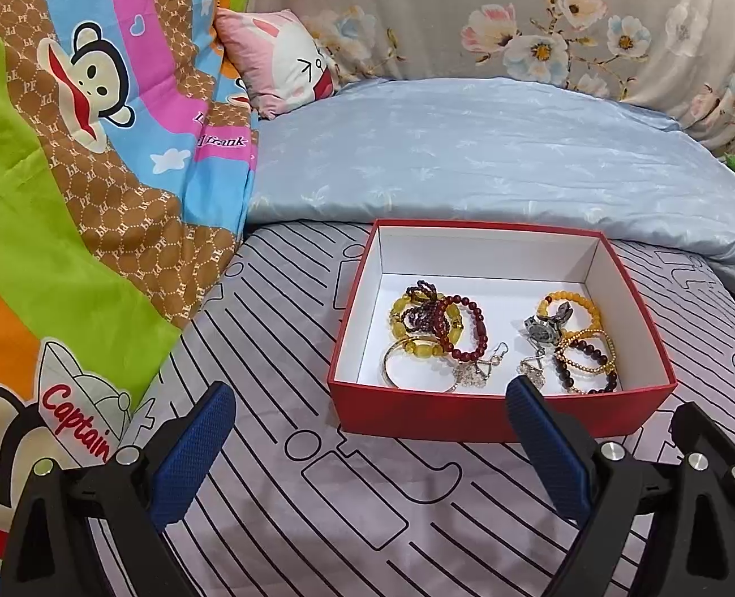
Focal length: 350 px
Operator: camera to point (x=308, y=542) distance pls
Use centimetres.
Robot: 17.7 cm.
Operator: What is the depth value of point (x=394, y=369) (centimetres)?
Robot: 27.1 cm.
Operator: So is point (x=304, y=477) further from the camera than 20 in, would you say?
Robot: Nope.
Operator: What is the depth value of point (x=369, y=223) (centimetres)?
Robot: 42.4 cm.
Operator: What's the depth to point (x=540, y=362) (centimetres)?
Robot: 25.8 cm.
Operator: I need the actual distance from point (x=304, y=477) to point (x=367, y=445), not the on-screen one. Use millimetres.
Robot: 50 mm.
